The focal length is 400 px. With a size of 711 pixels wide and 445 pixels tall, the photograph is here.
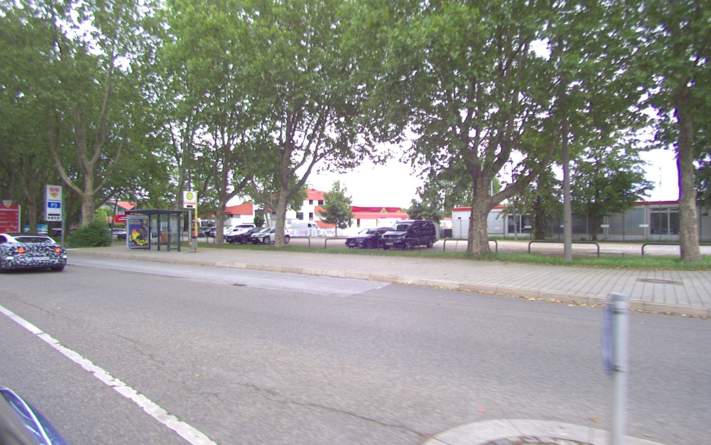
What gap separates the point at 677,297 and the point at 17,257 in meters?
18.3

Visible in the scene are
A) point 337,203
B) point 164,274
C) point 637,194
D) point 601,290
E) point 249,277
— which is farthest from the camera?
point 337,203

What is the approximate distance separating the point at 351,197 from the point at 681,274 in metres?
42.9

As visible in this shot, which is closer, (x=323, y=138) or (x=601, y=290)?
(x=601, y=290)

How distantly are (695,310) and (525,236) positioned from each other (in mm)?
35186

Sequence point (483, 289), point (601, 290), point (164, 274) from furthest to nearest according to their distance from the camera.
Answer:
point (164, 274)
point (483, 289)
point (601, 290)

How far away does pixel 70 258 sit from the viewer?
568 inches

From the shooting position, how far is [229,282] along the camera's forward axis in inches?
461

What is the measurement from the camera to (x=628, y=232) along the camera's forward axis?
3560 cm

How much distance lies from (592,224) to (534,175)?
19688mm

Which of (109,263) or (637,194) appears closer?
(109,263)

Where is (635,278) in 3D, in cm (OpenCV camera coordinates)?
(736, 143, 1056)

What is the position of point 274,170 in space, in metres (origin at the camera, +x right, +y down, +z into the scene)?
(-6.18, -3.87, 30.75)

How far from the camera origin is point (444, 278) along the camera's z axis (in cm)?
1094

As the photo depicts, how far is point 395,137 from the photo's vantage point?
21226mm

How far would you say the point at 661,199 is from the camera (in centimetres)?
3288

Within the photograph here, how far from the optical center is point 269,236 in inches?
1406

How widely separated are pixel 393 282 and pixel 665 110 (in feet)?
35.8

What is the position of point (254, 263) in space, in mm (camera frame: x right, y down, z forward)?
(-3949, 1557, 15729)

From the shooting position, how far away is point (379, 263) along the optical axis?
14.8m

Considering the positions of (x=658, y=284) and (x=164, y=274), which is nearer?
(x=658, y=284)

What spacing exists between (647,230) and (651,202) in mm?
2371

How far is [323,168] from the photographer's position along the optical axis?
86.9 ft
